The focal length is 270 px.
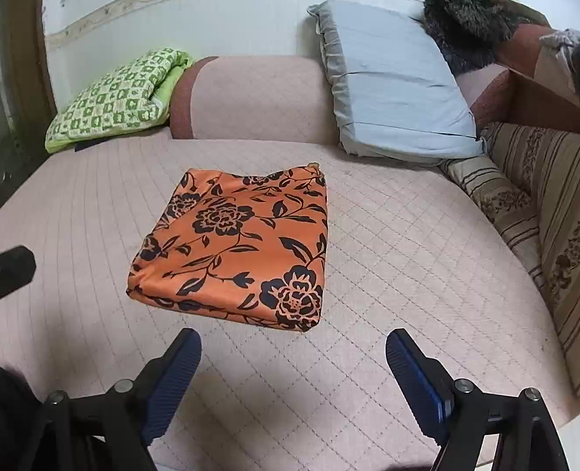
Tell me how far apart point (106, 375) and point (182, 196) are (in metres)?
0.290

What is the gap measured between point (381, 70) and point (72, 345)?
2.544ft

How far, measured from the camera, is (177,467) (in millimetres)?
161

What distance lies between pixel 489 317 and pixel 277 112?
663mm

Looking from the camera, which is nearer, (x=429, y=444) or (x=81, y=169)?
(x=429, y=444)

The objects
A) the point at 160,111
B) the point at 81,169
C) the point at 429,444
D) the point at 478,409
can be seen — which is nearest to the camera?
the point at 478,409

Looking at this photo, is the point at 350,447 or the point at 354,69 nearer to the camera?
the point at 350,447

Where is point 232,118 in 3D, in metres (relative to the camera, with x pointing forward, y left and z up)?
(0.684, 0.159, 0.324)

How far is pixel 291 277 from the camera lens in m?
0.295

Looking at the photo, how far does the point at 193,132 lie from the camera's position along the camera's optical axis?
2.332ft

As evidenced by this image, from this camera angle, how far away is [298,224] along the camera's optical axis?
0.360m

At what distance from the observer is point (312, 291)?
11.62 inches

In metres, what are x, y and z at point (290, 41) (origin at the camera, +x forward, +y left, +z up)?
(0.791, 0.002, 0.701)

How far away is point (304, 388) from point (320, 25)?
0.846 m

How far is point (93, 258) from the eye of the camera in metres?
0.330

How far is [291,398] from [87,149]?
2.718ft

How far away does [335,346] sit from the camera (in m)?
0.280

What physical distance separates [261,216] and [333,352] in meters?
0.199

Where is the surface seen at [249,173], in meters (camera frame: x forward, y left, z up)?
(0.543, 0.084, 0.129)

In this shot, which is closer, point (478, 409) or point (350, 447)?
point (478, 409)

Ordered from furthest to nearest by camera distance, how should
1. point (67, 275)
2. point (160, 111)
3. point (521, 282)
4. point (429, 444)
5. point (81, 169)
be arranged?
point (160, 111), point (81, 169), point (521, 282), point (67, 275), point (429, 444)

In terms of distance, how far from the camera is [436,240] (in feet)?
1.481

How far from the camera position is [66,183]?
474 mm
